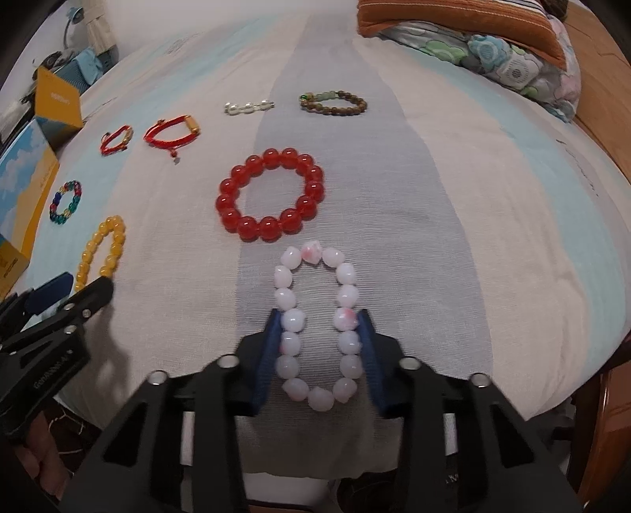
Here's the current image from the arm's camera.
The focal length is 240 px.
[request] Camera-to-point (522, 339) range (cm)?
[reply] about 11.0 cm
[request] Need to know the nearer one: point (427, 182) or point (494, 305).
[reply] point (494, 305)
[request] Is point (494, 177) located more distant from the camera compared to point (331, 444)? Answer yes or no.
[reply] yes
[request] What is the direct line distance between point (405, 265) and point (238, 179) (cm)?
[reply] about 12.6 cm
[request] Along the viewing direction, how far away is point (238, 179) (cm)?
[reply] about 15.9 cm
